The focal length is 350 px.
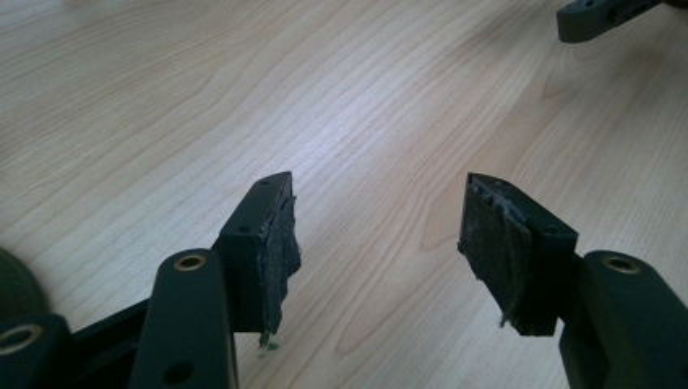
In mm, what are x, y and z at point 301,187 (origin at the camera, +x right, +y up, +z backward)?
(-20, 3, -161)

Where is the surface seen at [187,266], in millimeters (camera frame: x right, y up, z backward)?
(-31, -14, -70)

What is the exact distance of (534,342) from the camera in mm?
158

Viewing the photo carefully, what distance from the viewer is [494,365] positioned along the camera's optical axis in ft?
0.496

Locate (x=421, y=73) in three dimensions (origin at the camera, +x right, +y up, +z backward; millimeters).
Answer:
(43, 68, -197)

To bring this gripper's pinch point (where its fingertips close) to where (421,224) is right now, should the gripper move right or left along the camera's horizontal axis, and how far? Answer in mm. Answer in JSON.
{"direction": "right", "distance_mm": 27}

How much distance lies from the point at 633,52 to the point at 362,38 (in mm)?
195

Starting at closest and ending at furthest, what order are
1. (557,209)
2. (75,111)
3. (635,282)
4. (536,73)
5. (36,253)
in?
(635,282), (36,253), (75,111), (557,209), (536,73)

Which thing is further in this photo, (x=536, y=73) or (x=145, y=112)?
(x=536, y=73)

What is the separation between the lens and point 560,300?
0.075m

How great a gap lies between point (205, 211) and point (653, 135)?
0.264 metres

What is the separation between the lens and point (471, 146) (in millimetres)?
187

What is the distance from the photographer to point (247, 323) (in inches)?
3.00

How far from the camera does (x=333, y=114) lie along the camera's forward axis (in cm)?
17.7

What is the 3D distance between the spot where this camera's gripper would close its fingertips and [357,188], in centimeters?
5.3

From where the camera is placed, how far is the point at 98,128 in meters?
0.151

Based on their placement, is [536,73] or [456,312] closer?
[456,312]

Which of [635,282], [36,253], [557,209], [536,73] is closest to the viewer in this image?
[635,282]

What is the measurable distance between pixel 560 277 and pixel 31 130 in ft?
0.638

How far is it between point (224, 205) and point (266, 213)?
0.077m

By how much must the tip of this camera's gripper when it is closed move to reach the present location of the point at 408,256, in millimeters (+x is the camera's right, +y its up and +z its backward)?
(19, -21, -46)

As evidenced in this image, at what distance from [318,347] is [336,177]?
0.074 m

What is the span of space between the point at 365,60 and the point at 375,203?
0.082 metres

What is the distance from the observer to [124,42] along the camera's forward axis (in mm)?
167

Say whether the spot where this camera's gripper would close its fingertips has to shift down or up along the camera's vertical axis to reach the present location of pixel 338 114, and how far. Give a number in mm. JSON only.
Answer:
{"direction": "up", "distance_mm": 48}

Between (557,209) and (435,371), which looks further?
(557,209)

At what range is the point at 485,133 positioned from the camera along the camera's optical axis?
192 mm
